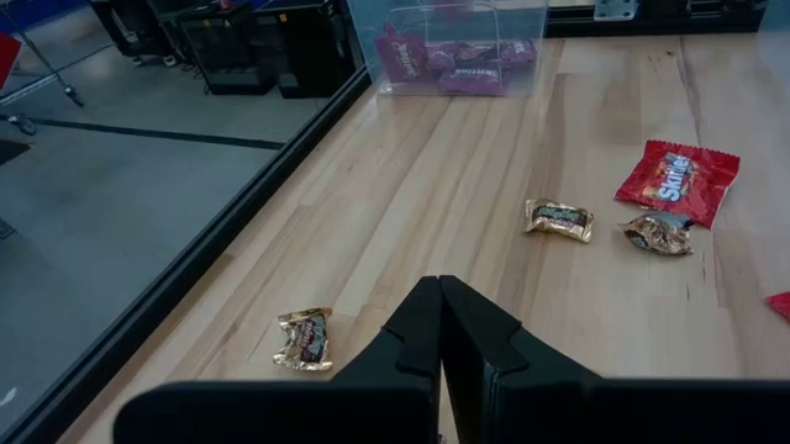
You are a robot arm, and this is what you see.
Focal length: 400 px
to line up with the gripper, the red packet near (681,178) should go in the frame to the left.
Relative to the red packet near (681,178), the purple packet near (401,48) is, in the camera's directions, 226mm left, 178mm up and 167mm forward.
